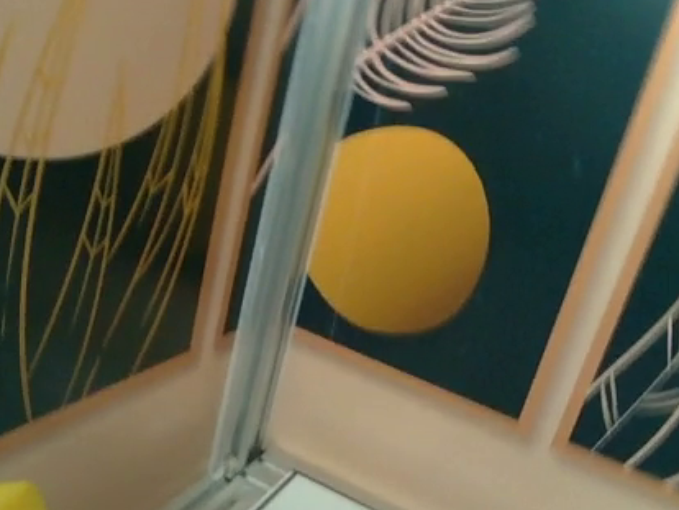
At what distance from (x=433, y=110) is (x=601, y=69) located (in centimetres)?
12.7

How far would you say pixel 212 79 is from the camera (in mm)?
435

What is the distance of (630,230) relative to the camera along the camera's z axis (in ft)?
1.545

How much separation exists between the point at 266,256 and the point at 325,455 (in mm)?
202

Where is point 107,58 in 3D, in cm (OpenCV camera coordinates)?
(-12.3, -10.5, 35.1)

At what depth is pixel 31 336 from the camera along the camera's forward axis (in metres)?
0.367

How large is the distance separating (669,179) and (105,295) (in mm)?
393

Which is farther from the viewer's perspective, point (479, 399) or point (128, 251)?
point (479, 399)

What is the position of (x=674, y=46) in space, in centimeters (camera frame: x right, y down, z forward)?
(23.0, -14.3, 44.0)

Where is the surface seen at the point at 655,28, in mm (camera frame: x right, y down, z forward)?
(218, -156, 444)

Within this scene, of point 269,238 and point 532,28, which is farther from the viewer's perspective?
point 269,238

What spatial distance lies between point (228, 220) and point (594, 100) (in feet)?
0.943

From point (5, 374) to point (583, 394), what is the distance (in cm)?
40.6

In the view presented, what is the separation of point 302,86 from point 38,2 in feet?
0.810

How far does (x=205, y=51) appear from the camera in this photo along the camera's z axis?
419mm

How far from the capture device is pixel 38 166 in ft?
1.099

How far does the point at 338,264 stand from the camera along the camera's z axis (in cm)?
57.6

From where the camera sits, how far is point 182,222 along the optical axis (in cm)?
45.9

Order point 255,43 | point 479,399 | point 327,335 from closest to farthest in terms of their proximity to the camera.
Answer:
point 255,43, point 479,399, point 327,335

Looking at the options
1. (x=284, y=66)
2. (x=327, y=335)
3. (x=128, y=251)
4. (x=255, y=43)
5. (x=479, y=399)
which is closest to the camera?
(x=128, y=251)

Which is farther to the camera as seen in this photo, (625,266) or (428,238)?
(428,238)

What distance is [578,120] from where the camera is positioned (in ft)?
1.556

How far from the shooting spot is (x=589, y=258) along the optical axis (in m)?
0.485
